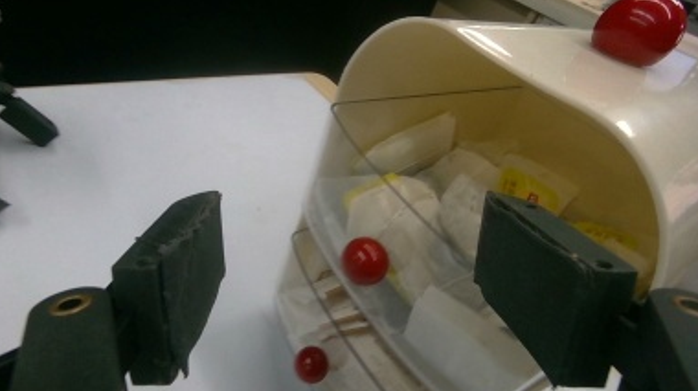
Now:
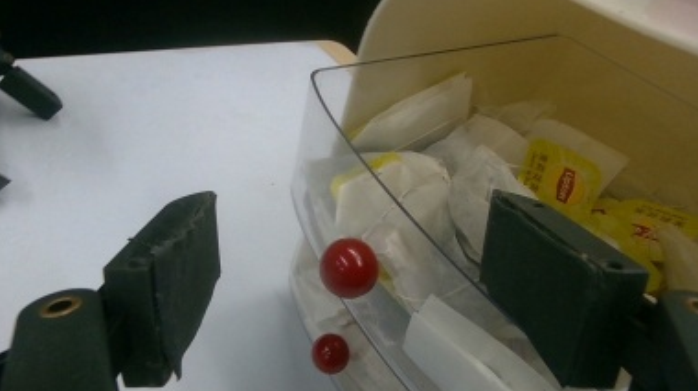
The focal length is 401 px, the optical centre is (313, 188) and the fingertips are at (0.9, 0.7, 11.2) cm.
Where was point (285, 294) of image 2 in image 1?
[270, 312]
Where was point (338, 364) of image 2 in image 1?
[319, 374]
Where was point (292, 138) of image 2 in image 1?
[278, 166]
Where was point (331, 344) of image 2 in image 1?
[312, 355]
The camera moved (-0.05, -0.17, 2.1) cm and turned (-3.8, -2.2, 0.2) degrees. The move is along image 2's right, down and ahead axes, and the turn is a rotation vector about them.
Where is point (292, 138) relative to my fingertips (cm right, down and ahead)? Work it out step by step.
Same point in image 1: (278, 166)
Lens distortion: small
Corrected for the turn = (278, 166) rotated by (3.8, 2.2, -0.2) degrees = (293, 139)
Disparity in x = 293 - 292 = 1 px, too small to triangulate
Depth ≈ 37.5 cm
Right of the camera = (x - centre x) × depth / focal length = (292 - 313) × 37.5 / 401 = -2.0 cm
Down from the camera = (y - centre y) × depth / focal length = (138 - 188) × 37.5 / 401 = -4.7 cm
From the fingertips = (right, down, depth) - fingertips = (-2.0, -4.7, 37.5) - (0.9, 0.7, 11.2) = (-2.9, -5.4, 26.3) cm
If I closed now, would that point be between the fingertips? no
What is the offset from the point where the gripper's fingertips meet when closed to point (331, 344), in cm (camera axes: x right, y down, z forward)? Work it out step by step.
Same point in image 1: (312, 355)
Lens distortion: small
Corrected for the turn = (312, 355) rotated by (3.8, 2.2, -0.2) degrees = (328, 325)
Disparity in y = 325 - 344 = -19 px
Pixels from centre = 325 - 188 = 137 px
Depth = (focal length × move down - pixels from centre × move ahead) / disparity = (401 × (-0.17) - 137 × 2.1) / (-19) = (-68.17 - 287.7) / (-19) = -355.87 / (-19) = 18.7 cm
Right of the camera = (x - centre x) × depth / focal length = (331 - 313) × 18.7 / 401 = 0.8 cm
Down from the camera = (y - centre y) × depth / focal length = (344 - 188) × 18.7 / 401 = 7.3 cm
From the fingertips = (right, down, depth) - fingertips = (0.8, 7.3, 18.7) - (0.9, 0.7, 11.2) = (-0.1, 6.6, 7.5) cm
If I closed now, would that point be between the fingertips? no
